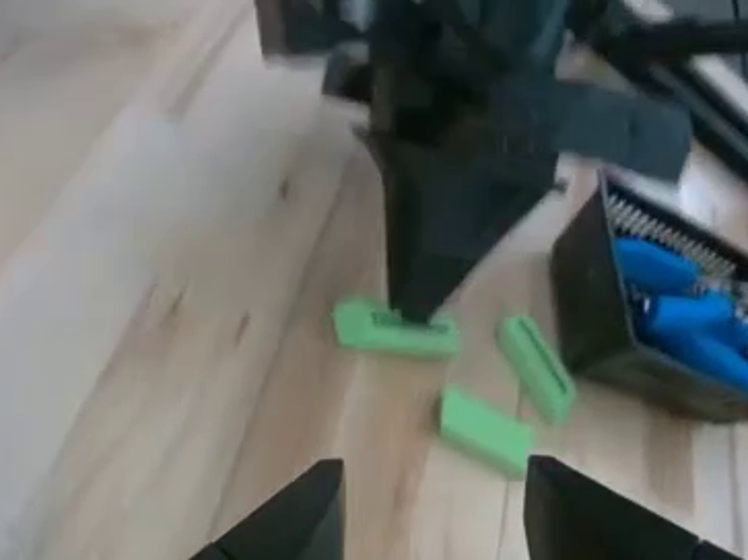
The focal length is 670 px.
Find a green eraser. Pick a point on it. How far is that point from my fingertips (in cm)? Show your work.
Where the fingertips would meet: pixel (443, 481), depth ~ 11.0 cm
Green eraser: pixel (481, 429), depth ~ 30.1 cm
Forward = object depth - fingertip depth = 30.1 - 11.0 = 19.1 cm
Right of the fingertips ~ 3.5 cm
Down from the fingertips ~ 1.0 cm
Distance = sqrt(forward**2 + right**2 + down**2) = sqrt(19.1**2 + 3.5**2 + 1.0**2) = 19.4 cm
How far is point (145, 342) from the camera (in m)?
0.240
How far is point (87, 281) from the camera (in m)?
0.237
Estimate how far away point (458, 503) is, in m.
0.289
